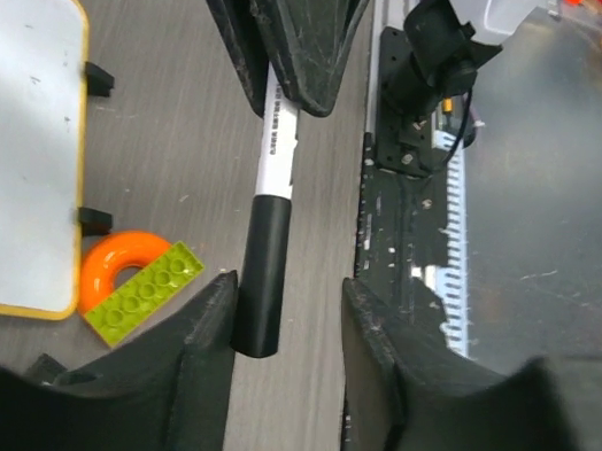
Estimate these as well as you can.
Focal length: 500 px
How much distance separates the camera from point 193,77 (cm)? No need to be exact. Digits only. 51
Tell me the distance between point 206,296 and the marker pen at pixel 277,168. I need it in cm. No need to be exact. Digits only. 4
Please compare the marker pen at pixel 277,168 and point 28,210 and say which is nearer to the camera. marker pen at pixel 277,168
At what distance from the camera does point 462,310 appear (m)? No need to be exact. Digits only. 0.52
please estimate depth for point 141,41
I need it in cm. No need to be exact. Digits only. 51
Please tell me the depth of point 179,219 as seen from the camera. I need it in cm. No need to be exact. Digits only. 46
